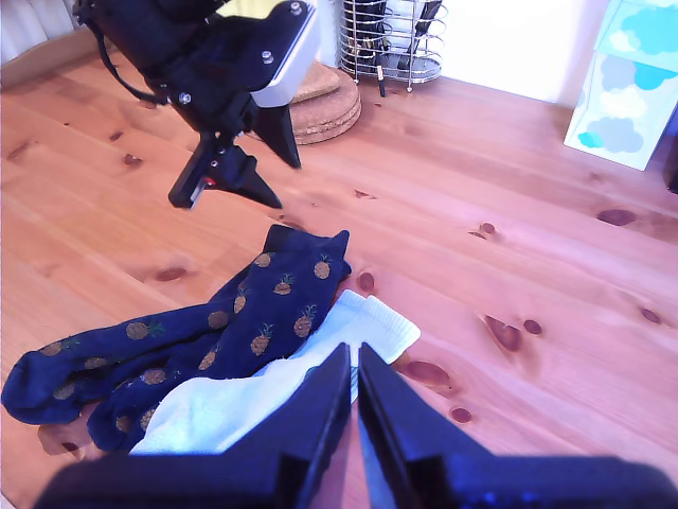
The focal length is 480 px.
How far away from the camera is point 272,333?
1.287ft

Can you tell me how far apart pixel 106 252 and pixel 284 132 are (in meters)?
0.240

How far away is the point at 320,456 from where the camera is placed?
8.1cm

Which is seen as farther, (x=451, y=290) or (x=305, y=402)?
(x=451, y=290)

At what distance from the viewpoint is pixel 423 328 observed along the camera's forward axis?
41.4 cm

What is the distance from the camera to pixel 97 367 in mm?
355

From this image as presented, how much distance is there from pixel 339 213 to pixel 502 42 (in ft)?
1.247

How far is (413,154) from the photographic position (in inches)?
23.95

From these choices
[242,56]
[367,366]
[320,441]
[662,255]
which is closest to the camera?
[320,441]

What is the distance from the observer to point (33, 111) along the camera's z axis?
70.5cm

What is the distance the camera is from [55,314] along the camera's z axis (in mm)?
431

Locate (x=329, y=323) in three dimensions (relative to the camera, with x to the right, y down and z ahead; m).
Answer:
(-0.014, 0.057, 0.410)

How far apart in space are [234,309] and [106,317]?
0.122m

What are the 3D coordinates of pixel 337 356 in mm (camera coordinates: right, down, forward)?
(-2, 25, 120)

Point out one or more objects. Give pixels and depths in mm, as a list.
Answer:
- pale sock (359, 322): 398 mm

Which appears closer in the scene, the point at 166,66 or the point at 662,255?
the point at 166,66

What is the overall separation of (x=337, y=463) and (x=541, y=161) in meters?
0.569

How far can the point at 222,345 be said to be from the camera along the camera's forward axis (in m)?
0.382
